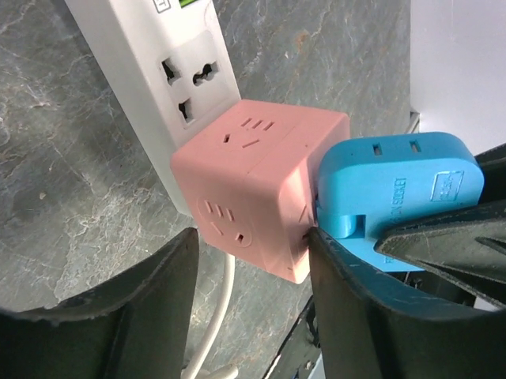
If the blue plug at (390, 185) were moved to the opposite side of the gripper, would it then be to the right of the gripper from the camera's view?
No.

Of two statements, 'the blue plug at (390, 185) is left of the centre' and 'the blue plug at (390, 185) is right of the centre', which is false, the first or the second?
The first.

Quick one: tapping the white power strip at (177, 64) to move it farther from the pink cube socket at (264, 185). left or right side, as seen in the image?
Right.

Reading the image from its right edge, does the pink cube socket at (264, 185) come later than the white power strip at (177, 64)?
No.

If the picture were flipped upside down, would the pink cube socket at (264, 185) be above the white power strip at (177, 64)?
Yes.

